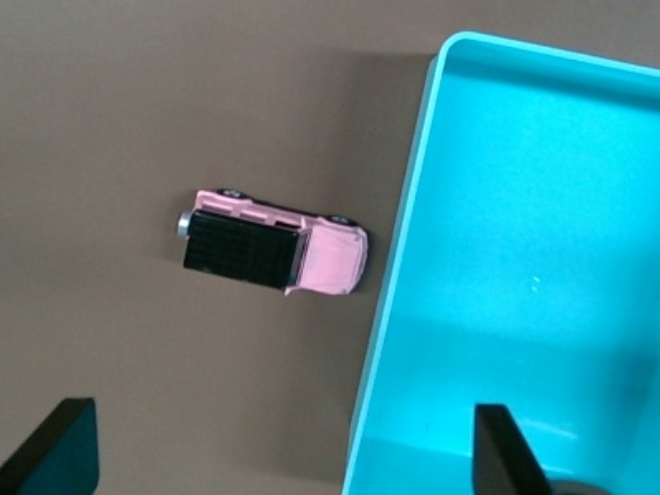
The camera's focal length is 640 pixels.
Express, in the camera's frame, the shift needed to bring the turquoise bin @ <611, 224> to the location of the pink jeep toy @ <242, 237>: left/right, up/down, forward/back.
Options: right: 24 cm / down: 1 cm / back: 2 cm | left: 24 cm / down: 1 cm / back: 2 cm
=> left: 24 cm / down: 1 cm / back: 2 cm
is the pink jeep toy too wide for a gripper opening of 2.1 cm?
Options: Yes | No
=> Yes
